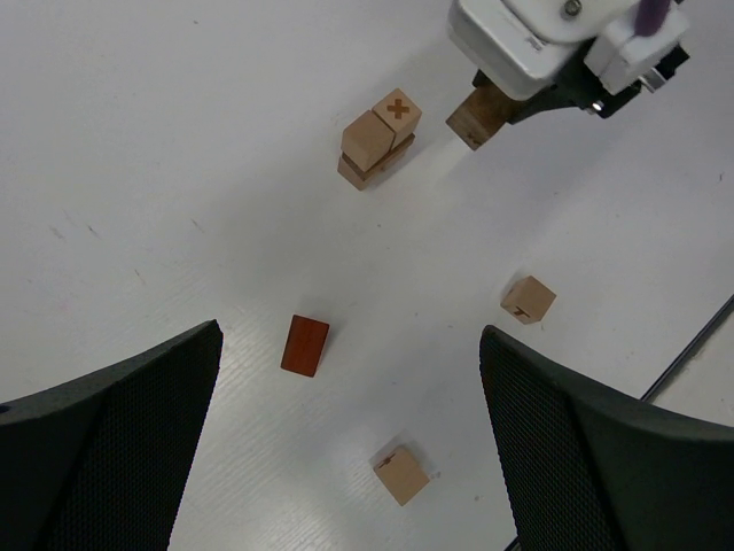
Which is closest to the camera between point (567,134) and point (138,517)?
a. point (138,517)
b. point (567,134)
a. point (138,517)
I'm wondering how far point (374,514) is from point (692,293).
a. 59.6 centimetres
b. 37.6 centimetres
b. 37.6 centimetres
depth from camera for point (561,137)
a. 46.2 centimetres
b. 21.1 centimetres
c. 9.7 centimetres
a. 46.2 centimetres
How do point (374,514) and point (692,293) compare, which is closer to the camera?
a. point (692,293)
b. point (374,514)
b. point (374,514)
